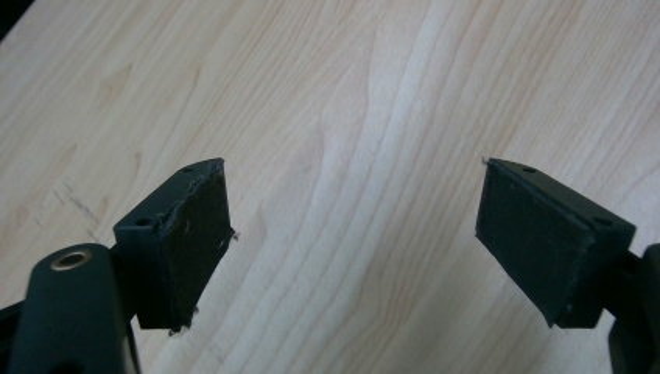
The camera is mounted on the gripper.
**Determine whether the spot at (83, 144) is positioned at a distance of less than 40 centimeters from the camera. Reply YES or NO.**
YES

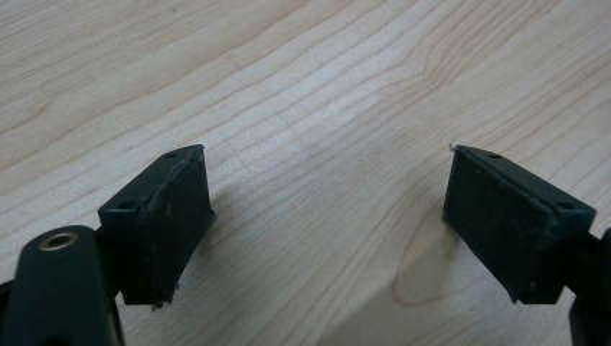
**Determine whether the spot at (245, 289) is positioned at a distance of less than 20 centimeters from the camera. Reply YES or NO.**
YES

